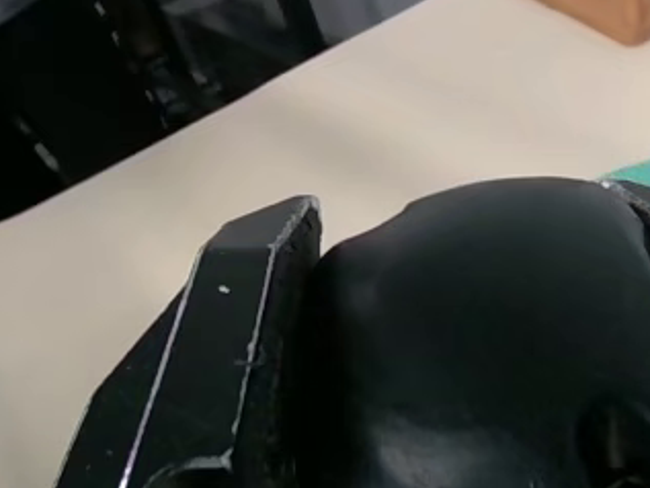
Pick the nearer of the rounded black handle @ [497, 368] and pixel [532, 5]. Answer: rounded black handle @ [497, 368]
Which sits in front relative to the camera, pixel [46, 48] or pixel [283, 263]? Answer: pixel [283, 263]
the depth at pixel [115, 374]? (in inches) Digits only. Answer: 2.7
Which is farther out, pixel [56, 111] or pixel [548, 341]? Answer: pixel [56, 111]
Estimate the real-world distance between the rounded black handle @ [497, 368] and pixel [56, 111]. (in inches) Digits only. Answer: 39.5
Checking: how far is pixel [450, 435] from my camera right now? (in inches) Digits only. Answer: 2.6
